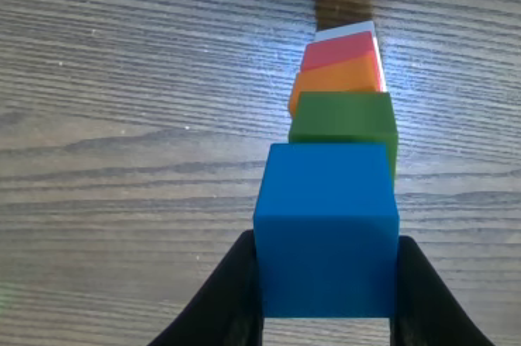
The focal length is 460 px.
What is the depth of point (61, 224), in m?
0.253
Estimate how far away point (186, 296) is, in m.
0.272
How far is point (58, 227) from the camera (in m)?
0.254
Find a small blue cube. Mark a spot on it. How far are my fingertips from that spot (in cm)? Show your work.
Where the fingertips would meet: at (326, 260), depth ≈ 9.9 cm
Small blue cube: at (324, 210), depth ≈ 8.0 cm
Forward = object depth − fingertip depth = 8.0 − 9.9 = -1.9 cm
Right of the fingertips ≈ 0.0 cm
Down from the fingertips ≈ -1.5 cm
Distance = √(forward² + right² + down²) = √((-1.9)² + 0.0² + (-1.5)²) = 2.4 cm
